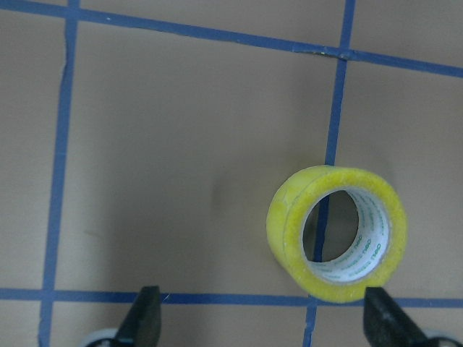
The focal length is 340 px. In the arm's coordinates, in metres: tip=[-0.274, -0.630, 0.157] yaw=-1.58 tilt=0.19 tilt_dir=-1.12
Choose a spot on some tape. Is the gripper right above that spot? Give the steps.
Tape: pixel (340, 280)
Spot straight below the gripper: (220, 232)
Gap right in the picture: about 0.095 m
Gap up in the picture: about -0.037 m
Picture right, in the arm's axes = (cos(yaw), sin(yaw)) = (cos(-1.58), sin(-1.58)) = (-0.009, -1.000)
Picture up, in the arm's axes = (-sin(yaw), cos(yaw)) = (1.000, -0.009)
Move = gap right * picture right + gap up * picture up = 0.095 * (-0.009, -1.000) + (-0.037) * (1.000, -0.009) = (-0.038, -0.095) m
New position = tip + move = (-0.274, -0.630) + (-0.038, -0.095) = (-0.312, -0.725) m
Length of the move = sqrt((-0.038)^2 + (-0.095)^2) = 0.102 m
Lined up (within 0.02 m)? 0.102 >= 0.02, so no
